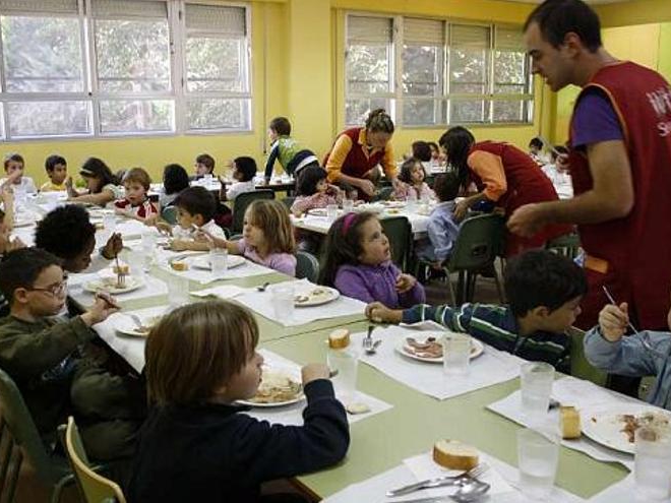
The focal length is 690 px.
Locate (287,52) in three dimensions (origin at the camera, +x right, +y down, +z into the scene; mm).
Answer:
(-639, -2630, 9140)

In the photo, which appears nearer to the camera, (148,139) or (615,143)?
(615,143)

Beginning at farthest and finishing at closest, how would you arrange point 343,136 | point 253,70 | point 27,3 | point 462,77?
point 462,77, point 253,70, point 27,3, point 343,136

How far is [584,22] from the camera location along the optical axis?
217cm

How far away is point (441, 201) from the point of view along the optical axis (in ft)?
17.0

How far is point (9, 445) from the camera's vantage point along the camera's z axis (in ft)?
8.22

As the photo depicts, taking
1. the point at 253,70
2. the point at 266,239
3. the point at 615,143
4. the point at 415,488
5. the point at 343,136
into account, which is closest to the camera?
the point at 415,488

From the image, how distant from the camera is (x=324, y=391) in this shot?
161cm

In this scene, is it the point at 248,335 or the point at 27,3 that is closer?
the point at 248,335

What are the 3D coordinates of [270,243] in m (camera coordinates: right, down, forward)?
(-0.33, -0.04, 3.58)

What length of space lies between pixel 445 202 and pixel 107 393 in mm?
3302

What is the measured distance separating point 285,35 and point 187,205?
5688 mm

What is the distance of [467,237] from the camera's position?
4748 millimetres

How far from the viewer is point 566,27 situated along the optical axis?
218cm

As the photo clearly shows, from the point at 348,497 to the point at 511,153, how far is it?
12.4ft

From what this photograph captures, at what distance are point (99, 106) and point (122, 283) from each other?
223 inches

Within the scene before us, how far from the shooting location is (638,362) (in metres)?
1.93

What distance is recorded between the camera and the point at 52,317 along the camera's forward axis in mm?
2467

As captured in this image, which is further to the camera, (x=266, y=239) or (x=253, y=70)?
(x=253, y=70)

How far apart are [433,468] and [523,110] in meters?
11.6

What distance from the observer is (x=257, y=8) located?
29.4ft

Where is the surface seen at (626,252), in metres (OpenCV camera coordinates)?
(0.90, 0.00, 2.18)

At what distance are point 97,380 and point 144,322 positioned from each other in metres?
0.26
